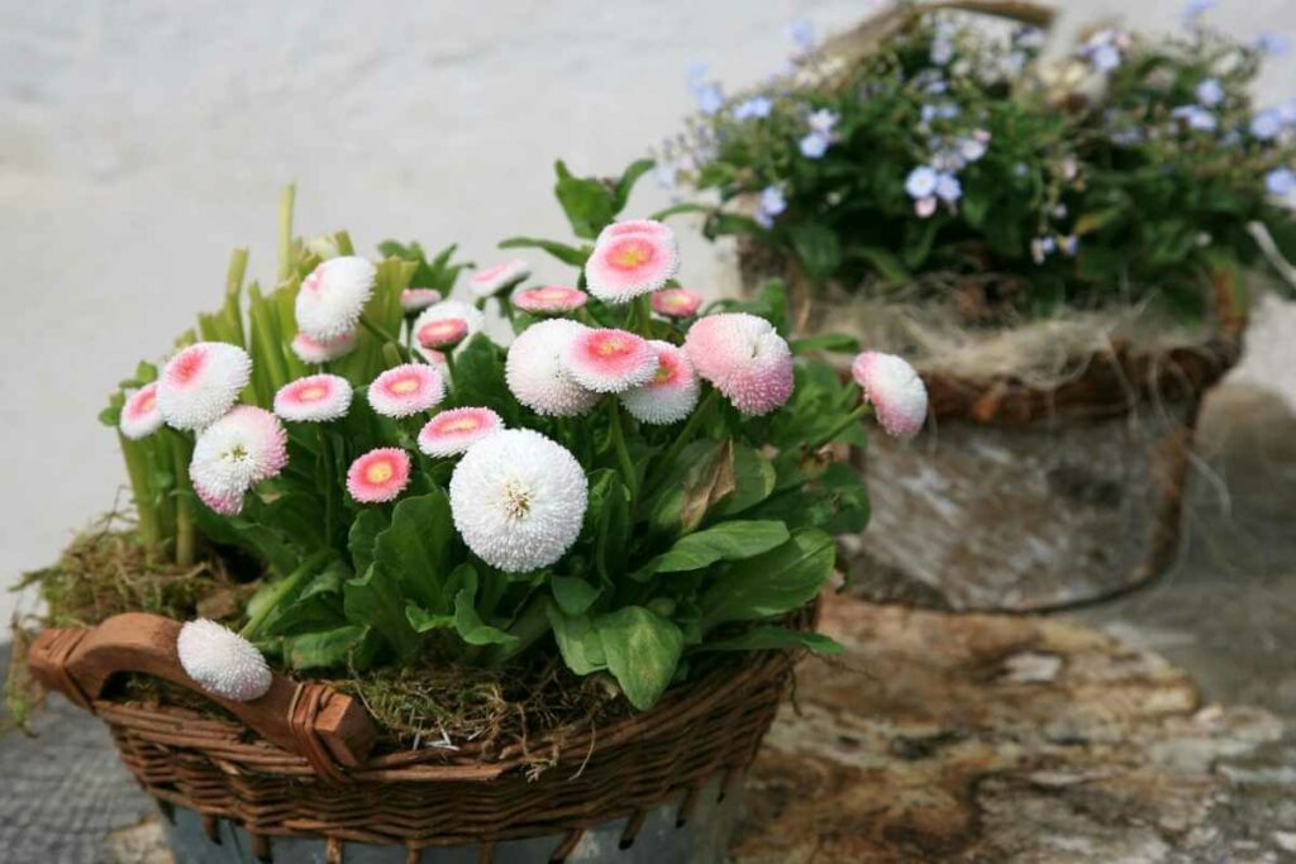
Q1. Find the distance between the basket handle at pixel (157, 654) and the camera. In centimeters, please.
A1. approx. 63 cm

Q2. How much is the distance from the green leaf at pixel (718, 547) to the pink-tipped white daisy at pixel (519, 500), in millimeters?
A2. approx. 70 mm

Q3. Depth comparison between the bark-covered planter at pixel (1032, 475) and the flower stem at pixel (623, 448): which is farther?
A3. the bark-covered planter

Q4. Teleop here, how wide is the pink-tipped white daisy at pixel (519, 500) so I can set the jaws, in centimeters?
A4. approx. 4 cm

